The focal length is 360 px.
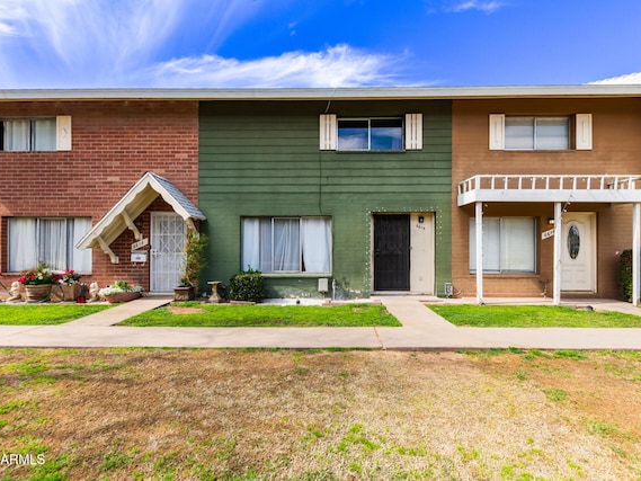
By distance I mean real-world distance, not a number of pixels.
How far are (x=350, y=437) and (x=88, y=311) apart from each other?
759 cm

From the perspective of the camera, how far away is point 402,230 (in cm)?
1029

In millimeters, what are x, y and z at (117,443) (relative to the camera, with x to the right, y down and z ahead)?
(-1572, 1573, 2780)

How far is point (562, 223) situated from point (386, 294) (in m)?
5.43

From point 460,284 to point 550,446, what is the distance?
24.9ft

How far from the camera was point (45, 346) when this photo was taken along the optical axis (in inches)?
211

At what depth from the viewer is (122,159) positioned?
1029 cm

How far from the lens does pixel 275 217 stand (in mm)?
10443

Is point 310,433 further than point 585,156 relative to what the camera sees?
No

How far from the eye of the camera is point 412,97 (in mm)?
9743

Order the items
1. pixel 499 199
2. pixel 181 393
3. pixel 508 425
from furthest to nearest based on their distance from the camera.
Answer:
pixel 499 199 → pixel 181 393 → pixel 508 425

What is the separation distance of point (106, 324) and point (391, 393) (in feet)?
18.6

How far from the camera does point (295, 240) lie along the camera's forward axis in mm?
10410

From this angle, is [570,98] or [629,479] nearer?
[629,479]

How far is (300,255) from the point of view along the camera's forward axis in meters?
10.4

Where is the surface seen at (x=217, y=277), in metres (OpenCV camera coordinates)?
(-2.93, 1.06, 10.21)

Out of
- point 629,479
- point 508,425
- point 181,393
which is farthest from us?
point 181,393

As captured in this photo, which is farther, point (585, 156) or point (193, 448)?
point (585, 156)

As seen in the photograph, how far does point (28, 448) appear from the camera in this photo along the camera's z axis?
2713 mm

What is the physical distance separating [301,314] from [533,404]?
4.88 m

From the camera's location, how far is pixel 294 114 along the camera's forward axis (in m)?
10.2

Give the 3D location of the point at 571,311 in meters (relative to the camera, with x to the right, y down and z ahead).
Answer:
(5.74, 1.62, 8.02)

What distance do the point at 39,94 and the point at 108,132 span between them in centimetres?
193
